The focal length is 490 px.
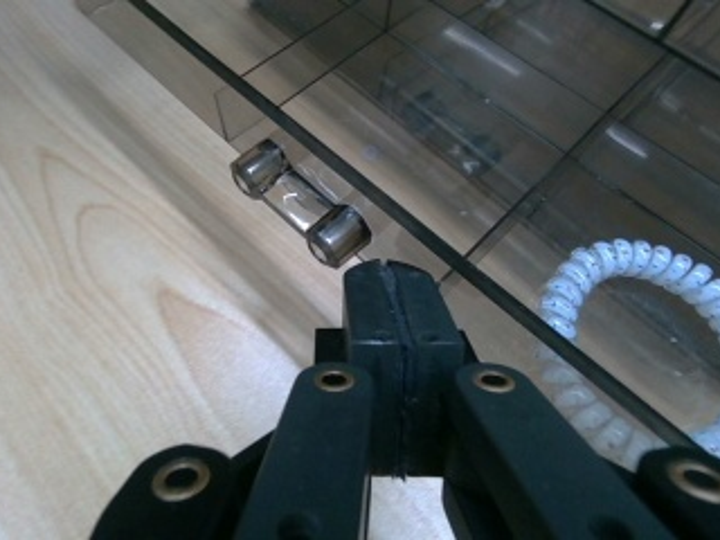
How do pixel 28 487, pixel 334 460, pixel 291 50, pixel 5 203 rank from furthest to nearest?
pixel 291 50 → pixel 5 203 → pixel 28 487 → pixel 334 460

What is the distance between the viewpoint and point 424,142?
185 millimetres

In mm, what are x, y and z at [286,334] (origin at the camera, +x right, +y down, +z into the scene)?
(-22, 19, 144)

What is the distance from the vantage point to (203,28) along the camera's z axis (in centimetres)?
20.4

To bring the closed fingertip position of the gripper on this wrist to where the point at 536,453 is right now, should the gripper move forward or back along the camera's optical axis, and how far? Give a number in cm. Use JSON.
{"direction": "back", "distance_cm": 5.7}

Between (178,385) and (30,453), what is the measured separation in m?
0.04

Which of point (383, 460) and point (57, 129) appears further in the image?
point (57, 129)

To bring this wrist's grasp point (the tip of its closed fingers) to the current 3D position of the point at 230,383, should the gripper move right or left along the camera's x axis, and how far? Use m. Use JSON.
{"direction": "left", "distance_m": 0.041}

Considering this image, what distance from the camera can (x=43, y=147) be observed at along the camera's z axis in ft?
0.55

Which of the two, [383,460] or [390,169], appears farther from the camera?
[390,169]

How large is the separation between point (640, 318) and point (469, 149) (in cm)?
8.2

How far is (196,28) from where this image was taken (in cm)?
20.4

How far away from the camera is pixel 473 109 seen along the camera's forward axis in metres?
0.20

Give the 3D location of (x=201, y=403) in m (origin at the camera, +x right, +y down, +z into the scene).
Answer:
(-0.043, 0.037, 0.132)

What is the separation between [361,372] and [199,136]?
13.6 cm

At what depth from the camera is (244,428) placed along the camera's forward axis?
0.13 m

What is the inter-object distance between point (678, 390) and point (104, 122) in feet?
0.69

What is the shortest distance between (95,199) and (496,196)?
13.8 centimetres

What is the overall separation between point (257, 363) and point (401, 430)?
0.07m

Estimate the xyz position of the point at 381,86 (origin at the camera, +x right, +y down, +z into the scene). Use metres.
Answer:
(0.008, -0.074, 0.196)

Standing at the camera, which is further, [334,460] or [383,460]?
[383,460]

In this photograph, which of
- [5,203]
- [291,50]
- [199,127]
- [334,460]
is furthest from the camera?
[291,50]

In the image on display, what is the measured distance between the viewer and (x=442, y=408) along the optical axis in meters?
0.08

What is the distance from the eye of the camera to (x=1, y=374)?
0.425 ft

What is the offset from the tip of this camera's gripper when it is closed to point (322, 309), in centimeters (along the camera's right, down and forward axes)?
(-1.6, 0.6, 3.6)

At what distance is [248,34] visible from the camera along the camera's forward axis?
204 mm

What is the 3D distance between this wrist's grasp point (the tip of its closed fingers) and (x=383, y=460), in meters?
0.04
